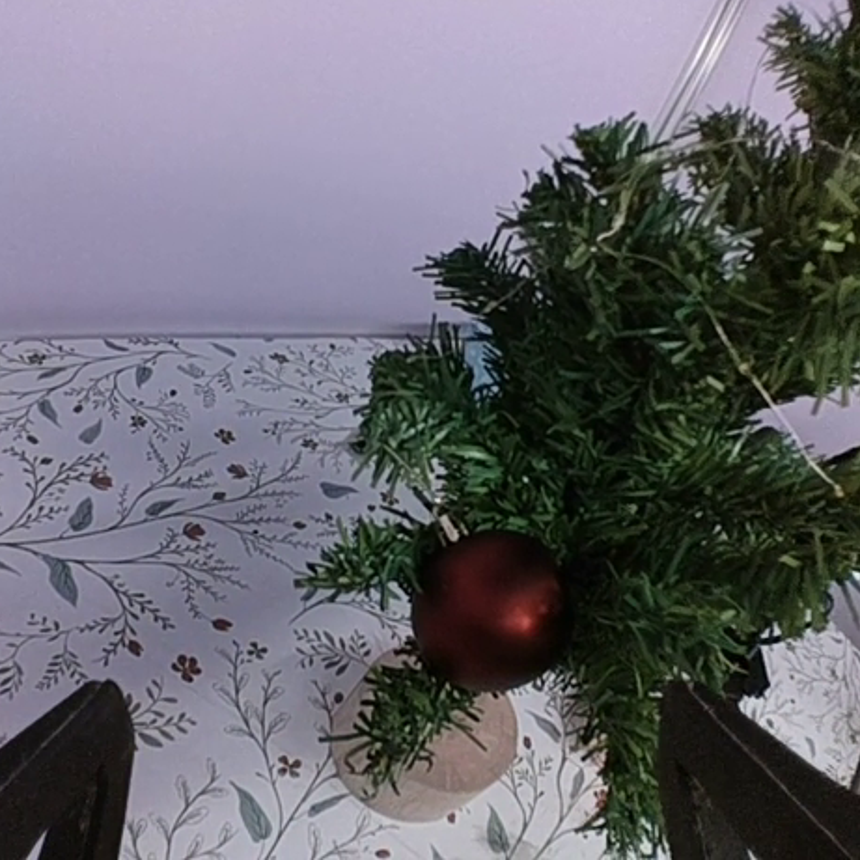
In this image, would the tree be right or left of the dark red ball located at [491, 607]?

right

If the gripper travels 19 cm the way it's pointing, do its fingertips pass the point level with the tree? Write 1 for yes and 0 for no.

1

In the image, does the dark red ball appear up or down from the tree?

down

